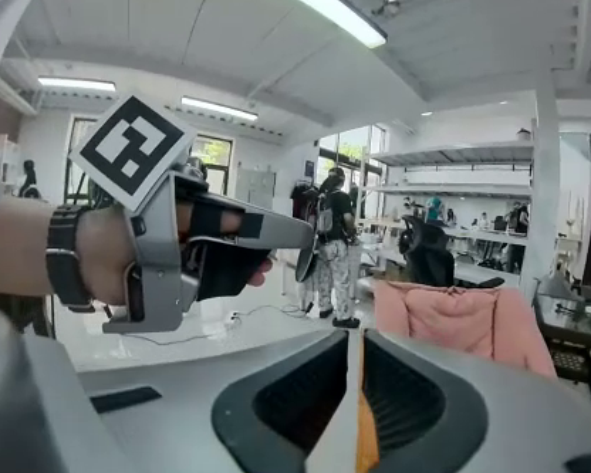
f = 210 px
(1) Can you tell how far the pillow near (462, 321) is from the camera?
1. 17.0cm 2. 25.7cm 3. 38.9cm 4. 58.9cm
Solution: 4.
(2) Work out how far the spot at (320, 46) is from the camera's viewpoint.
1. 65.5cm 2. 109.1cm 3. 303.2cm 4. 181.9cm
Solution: 4.
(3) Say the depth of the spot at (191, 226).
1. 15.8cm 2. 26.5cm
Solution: 1.
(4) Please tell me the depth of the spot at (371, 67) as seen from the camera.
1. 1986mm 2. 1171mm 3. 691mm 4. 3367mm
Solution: 1.
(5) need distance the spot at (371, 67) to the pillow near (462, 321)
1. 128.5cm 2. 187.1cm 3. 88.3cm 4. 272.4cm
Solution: 4.
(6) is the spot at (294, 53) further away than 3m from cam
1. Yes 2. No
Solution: 2.
